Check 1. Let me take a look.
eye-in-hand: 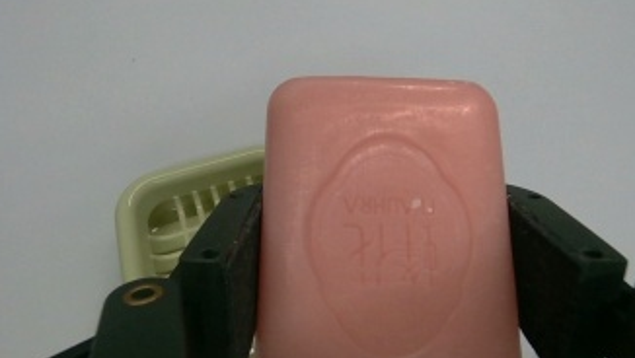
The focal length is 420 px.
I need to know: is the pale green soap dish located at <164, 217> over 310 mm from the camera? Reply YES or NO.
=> NO.
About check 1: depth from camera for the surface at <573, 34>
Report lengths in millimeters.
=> 296 mm.
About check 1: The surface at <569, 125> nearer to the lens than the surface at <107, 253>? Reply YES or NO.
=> NO.
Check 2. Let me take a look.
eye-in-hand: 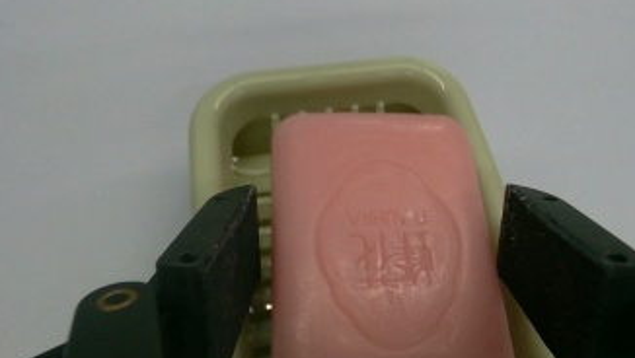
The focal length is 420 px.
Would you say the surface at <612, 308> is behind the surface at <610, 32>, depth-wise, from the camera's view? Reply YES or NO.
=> NO.
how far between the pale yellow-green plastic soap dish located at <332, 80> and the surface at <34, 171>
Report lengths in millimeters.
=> 106 mm.
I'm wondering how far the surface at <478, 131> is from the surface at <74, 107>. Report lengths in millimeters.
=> 142 mm.
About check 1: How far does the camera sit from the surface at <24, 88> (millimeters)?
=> 254 mm.
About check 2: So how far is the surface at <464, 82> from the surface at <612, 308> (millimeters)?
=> 127 mm.
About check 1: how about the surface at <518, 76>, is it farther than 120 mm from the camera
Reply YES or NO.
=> YES.
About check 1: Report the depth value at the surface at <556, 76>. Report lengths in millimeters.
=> 274 mm.
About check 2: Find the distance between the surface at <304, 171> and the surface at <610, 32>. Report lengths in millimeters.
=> 185 mm.
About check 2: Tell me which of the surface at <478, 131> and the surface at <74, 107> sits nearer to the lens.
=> The surface at <478, 131>.
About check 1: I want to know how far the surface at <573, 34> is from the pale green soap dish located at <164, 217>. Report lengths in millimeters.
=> 298 mm.
